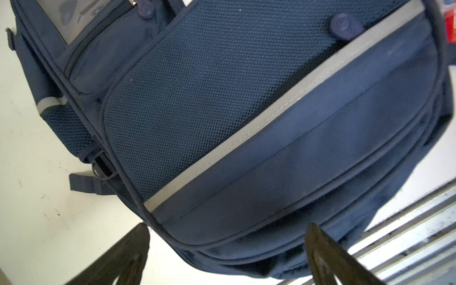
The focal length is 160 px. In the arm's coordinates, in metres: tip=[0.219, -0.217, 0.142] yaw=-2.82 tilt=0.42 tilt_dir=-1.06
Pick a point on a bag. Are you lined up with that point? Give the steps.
Bag: at (255, 119)
Spot straight below the gripper: (229, 215)
Offset right in the picture ≈ 0.018 m
Offset up in the picture ≈ 0.065 m
Picture right, in the arm's axes = (cos(yaw), sin(yaw)) = (cos(-2.82), sin(-2.82)) = (-0.949, -0.316)
Picture up, in the arm's axes = (-sin(yaw), cos(yaw)) = (0.316, -0.949)
Move = offset right × picture right + offset up × picture up = 0.018 × (-0.949, -0.316) + 0.065 × (0.316, -0.949) = (0.003, -0.067) m
Goal = tip + move = (0.219, -0.217) + (0.003, -0.067) = (0.222, -0.284) m
Length of the move = √(0.003² + (-0.067)²) = 0.067 m
Lined up (within 0.02 m)? 0.067 ≥ 0.02, so no
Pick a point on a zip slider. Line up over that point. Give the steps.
Zip slider: at (146, 10)
Spot straight below the gripper: (229, 215)
Offset right in the picture ≈ -0.073 m
Offset up in the picture ≈ 0.155 m
Picture right, in the arm's axes = (cos(yaw), sin(yaw)) = (cos(-2.82), sin(-2.82)) = (-0.949, -0.316)
Picture up, in the arm's axes = (-sin(yaw), cos(yaw)) = (0.316, -0.949)
Move = offset right × picture right + offset up × picture up = -0.073 × (-0.949, -0.316) + 0.155 × (0.316, -0.949) = (0.118, -0.124) m
Goal = tip + move = (0.219, -0.217) + (0.118, -0.124) = (0.337, -0.341) m
Length of the move = √(0.118² + (-0.124)²) = 0.171 m
Lined up before moving (within 0.02 m)? 0.171 ≥ 0.02, so no
